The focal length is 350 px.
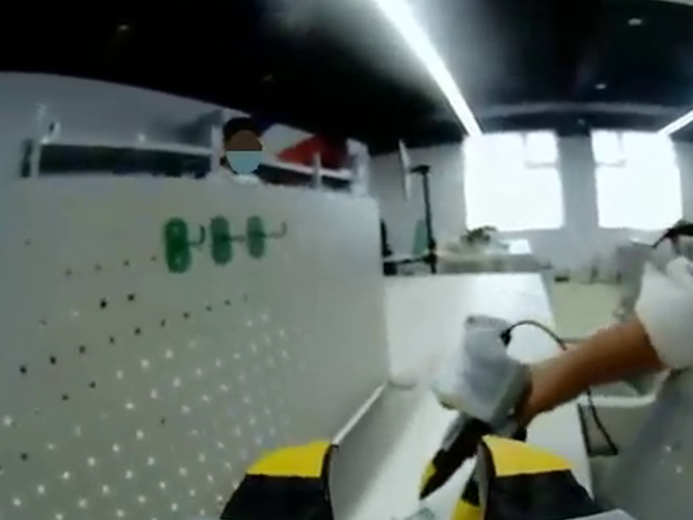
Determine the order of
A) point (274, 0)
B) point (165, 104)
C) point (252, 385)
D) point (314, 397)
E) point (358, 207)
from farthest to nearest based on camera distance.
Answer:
point (165, 104)
point (274, 0)
point (358, 207)
point (314, 397)
point (252, 385)

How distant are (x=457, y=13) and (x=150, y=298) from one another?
3.137 metres

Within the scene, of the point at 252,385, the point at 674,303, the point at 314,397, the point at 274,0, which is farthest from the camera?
the point at 274,0

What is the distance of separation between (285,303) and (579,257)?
5.331 metres

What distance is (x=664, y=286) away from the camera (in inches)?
8.96

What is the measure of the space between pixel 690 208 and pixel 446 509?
6.233 meters

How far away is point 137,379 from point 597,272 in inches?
221.82

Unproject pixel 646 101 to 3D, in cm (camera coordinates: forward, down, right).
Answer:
(296.7, -228.1, 386.7)

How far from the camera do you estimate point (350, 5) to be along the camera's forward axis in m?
2.247

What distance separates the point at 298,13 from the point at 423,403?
9.487 ft

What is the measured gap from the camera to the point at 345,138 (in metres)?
4.871

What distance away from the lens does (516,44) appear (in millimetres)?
2669

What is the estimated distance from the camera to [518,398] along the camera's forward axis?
0.264 metres

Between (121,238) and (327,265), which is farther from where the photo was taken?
(327,265)

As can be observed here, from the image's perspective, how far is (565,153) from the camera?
4.313m

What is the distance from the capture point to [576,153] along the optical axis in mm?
4233

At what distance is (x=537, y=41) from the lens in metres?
2.526

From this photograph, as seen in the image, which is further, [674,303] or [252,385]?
[252,385]

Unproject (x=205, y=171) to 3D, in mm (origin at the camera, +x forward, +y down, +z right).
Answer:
(2781, -769, -1241)

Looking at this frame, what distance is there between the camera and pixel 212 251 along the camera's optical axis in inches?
12.09

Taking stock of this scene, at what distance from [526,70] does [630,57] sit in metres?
1.272

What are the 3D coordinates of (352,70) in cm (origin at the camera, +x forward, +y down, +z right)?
(337.5, -205.5, -1.0)

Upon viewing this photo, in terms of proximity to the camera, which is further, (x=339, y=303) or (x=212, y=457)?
(x=339, y=303)
